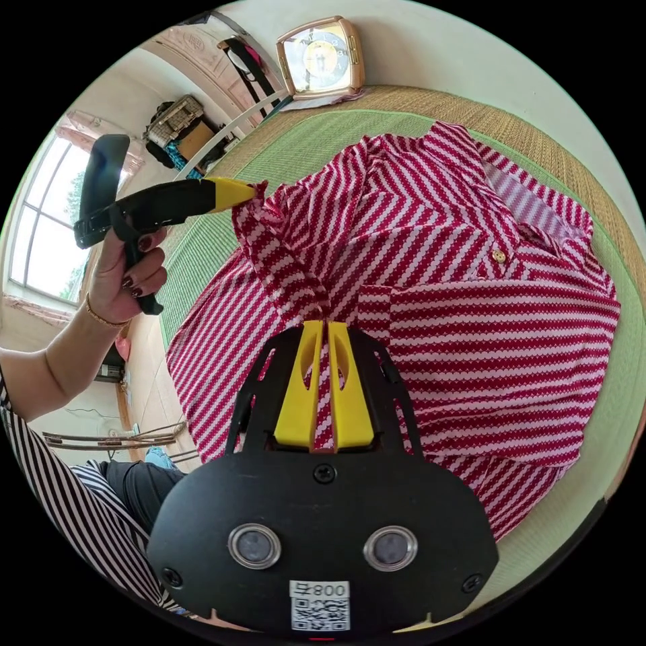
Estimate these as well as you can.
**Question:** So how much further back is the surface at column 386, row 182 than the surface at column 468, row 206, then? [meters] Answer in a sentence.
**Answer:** The distance from the camera to the surface at column 386, row 182 minus the distance to the surface at column 468, row 206 comes out to 0.043 m.

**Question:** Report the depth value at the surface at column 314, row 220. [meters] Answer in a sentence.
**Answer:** The surface at column 314, row 220 is at a depth of 0.196 m.

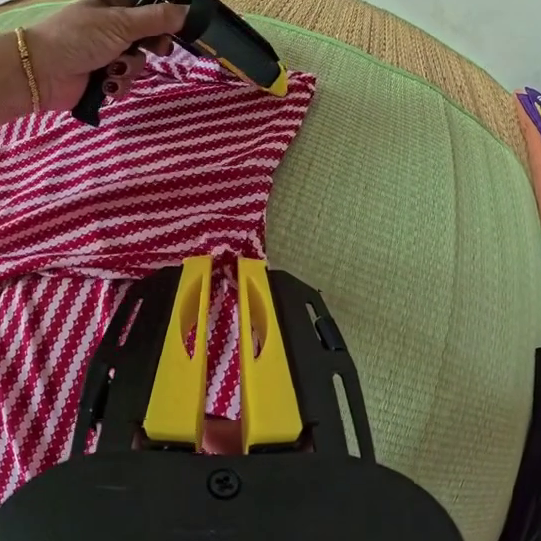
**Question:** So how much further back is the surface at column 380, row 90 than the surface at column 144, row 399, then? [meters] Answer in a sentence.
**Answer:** The distance from the camera to the surface at column 380, row 90 minus the distance to the surface at column 144, row 399 comes out to 0.210 m.

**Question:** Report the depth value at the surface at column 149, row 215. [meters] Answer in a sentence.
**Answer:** The surface at column 149, row 215 is at a depth of 0.172 m.

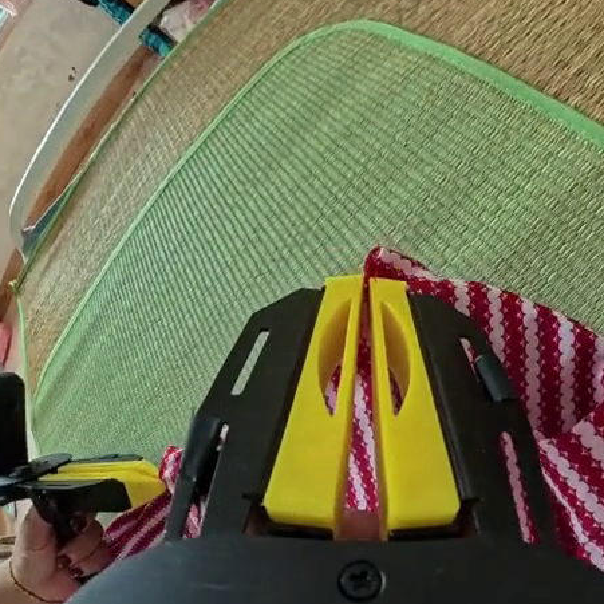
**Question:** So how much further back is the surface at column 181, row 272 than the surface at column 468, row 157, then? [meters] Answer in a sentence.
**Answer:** The distance from the camera to the surface at column 181, row 272 minus the distance to the surface at column 468, row 157 comes out to 0.123 m.

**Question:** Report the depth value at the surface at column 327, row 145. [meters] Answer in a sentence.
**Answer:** The surface at column 327, row 145 is at a depth of 0.243 m.

